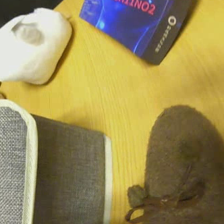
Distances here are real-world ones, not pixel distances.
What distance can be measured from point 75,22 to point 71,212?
417 mm

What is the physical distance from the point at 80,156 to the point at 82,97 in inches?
6.17

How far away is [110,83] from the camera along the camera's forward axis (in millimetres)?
355

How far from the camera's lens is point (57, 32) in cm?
38.7

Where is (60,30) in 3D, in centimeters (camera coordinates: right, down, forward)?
(-7.6, -17.8, 39.4)

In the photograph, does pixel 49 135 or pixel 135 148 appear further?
pixel 135 148

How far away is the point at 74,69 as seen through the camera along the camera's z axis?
41.8cm

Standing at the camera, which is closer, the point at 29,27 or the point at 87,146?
the point at 87,146

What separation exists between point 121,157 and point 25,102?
30.8cm

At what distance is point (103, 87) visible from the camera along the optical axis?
363 millimetres

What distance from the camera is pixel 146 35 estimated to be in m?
0.269

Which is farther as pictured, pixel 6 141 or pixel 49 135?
pixel 49 135

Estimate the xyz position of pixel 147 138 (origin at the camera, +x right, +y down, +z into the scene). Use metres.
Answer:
(0.048, 0.036, 0.291)

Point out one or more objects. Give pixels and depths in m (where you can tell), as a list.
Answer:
- brown fuzzy shoe (186, 184)
- white plush toy (30, 46): 0.366 m
- wooden table (122, 96): 0.334 m
- grey fabric storage box (67, 198): 0.220 m

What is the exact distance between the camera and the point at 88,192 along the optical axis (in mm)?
248

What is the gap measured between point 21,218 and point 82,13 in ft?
1.235

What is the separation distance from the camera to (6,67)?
377 mm

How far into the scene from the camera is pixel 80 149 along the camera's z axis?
0.261 meters
